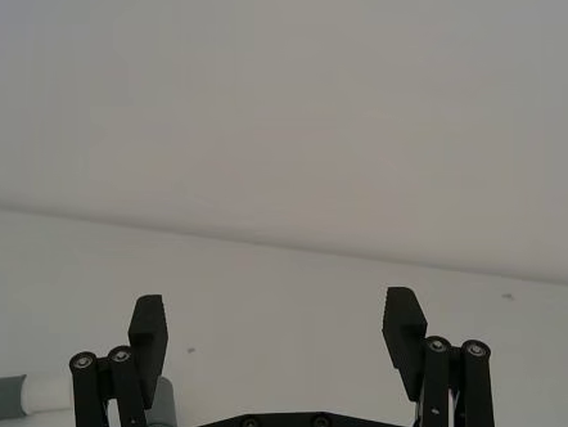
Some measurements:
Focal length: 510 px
What is the distance between the camera and pixel column 140, row 333? (in centimetres)
15.2 centimeters.

i need the depth for pixel column 519, row 190
(in centimetres)
43.1 centimeters.

What is the distance between the camera and pixel column 560, row 63? (in centimetres)
38.3 centimeters.

